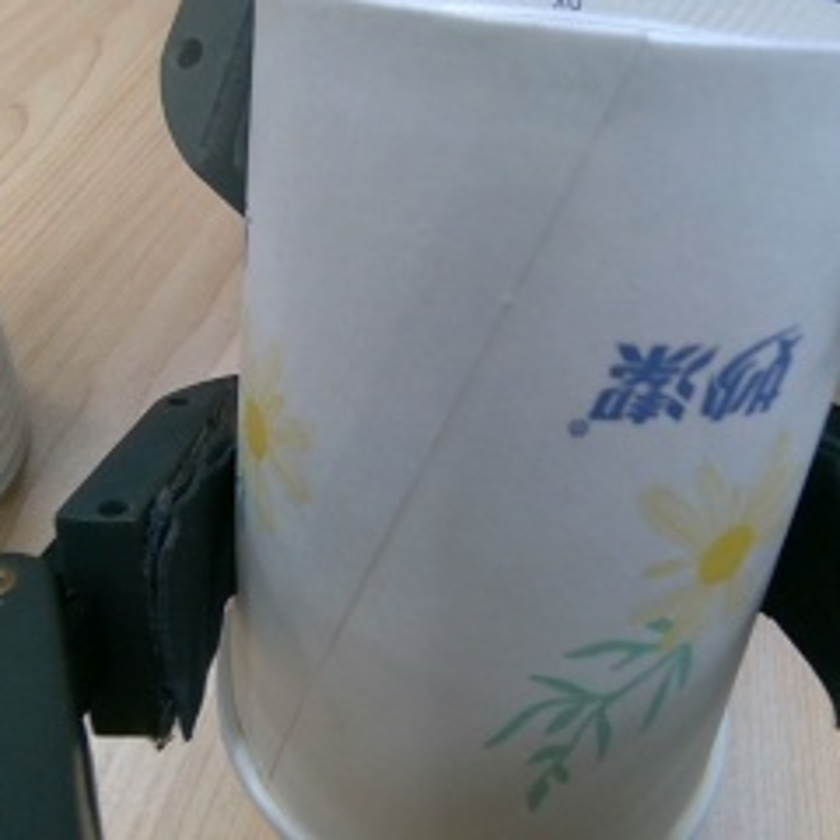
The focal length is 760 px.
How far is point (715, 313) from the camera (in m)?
0.06
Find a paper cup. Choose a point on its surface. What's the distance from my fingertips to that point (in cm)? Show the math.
Where the fingertips would meet: at (478, 464), depth ~ 11.2 cm
Paper cup: at (554, 253), depth ~ 5.3 cm
Forward = object depth - fingertip depth = 5.3 - 11.2 = -5.9 cm
Right of the fingertips ~ 0.0 cm
Down from the fingertips ~ -1.8 cm
Total distance = sqrt(forward**2 + right**2 + down**2) = sqrt((-5.9)**2 + 0.0**2 + (-1.8)**2) = 6.2 cm
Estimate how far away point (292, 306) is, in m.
0.07
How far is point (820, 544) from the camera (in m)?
0.08
